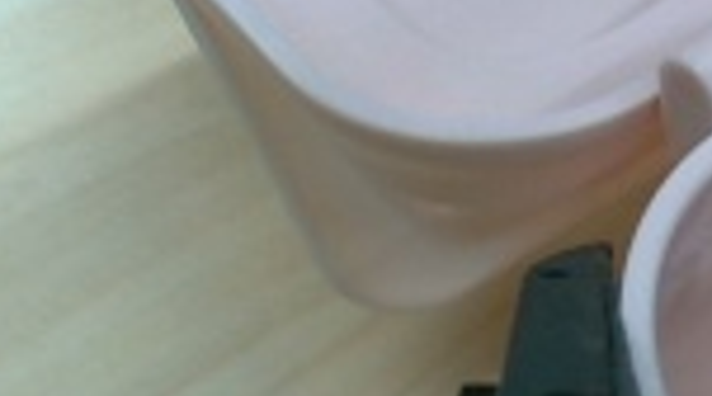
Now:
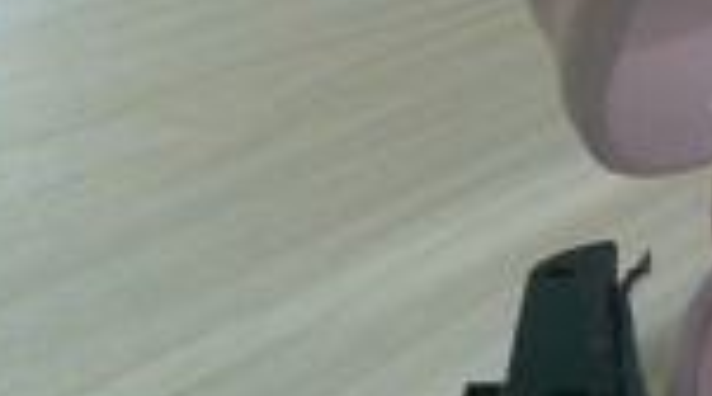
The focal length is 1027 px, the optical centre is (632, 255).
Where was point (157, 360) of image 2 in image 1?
[218, 368]
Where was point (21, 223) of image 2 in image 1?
[58, 232]
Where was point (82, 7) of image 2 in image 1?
out of view
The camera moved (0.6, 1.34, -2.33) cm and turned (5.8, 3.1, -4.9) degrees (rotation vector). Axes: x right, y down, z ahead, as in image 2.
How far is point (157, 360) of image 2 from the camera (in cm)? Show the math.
In image 1: (218, 368)
Lens distortion: small
Without the rotation = (218, 368) rotated by (-5.8, -3.1, 4.9) degrees = (132, 439)
Disparity in y = 439 - 360 = 79 px
Pixels from centre = 439 - 255 = 184 px
Depth = (focal length * move down - pixels from centre * move ahead) / disparity = (1027 * 1.34 - 184 * (-2.33)) / 79 = (1376.18 - (-428.72)) / 79 = 1804.9 / 79 = 22.8 cm
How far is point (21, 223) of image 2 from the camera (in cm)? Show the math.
In image 1: (58, 232)
Lens distortion: small
Without the rotation = (58, 232) rotated by (-5.8, -3.1, 4.9) degrees = (-18, 284)
Disparity in y = 284 - 223 = 61 px
Pixels from centre = 284 - 255 = 29 px
Depth = (focal length * move down - pixels from centre * move ahead) / disparity = (1027 * 1.34 - 29 * (-2.33)) / 61 = (1376.18 - (-67.57)) / 61 = 1443.75 / 61 = 23.7 cm
